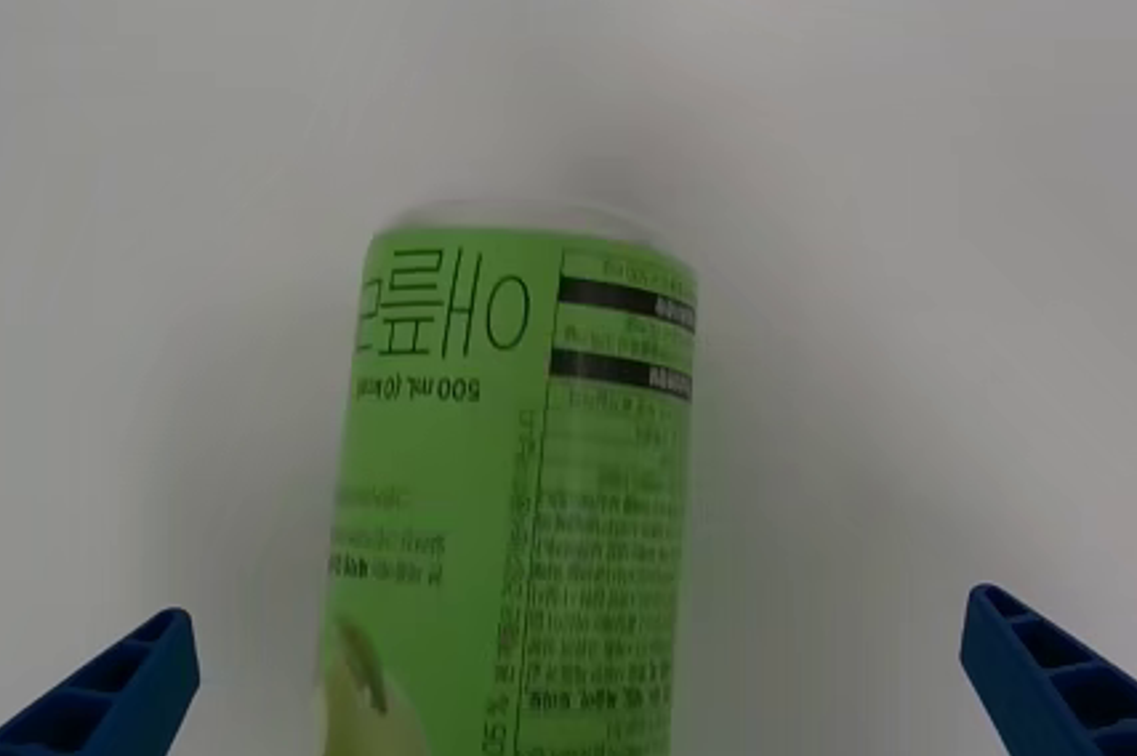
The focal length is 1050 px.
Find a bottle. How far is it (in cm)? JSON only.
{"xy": [496, 672], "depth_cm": 15.9}
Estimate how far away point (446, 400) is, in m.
0.169
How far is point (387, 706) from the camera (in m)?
0.161
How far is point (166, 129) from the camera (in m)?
0.261
